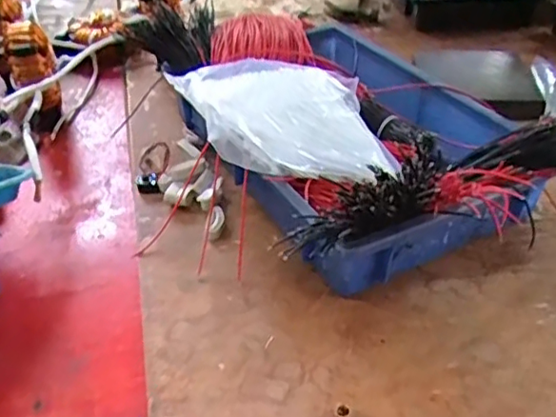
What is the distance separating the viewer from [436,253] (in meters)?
0.595

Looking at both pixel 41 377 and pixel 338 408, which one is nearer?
pixel 338 408

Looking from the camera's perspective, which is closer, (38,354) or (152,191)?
(38,354)

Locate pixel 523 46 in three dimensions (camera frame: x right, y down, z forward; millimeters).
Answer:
(417, -276, 998)

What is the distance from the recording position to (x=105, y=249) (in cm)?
63.4

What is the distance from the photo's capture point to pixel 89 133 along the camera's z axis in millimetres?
821

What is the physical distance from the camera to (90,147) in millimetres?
798

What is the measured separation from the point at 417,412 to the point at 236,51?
1.636ft

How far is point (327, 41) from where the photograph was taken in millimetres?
880

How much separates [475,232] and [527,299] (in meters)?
0.080

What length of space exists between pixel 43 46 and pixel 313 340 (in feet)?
1.764

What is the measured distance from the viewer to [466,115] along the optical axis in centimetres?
70.2

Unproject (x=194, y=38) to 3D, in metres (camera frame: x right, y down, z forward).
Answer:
(-0.111, -0.227, 0.786)

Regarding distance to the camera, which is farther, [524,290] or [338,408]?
[524,290]

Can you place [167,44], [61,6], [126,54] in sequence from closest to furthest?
[167,44]
[126,54]
[61,6]

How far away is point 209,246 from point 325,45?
422 millimetres

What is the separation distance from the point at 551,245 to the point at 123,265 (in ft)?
1.471

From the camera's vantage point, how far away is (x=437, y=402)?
0.470m

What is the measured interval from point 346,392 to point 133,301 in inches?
8.77

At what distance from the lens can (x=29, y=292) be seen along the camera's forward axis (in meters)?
0.593

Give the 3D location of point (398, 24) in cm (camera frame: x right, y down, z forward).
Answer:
(23.9, -36.6, 116.7)

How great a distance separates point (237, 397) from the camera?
475mm

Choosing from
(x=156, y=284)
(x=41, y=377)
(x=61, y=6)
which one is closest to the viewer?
(x=41, y=377)
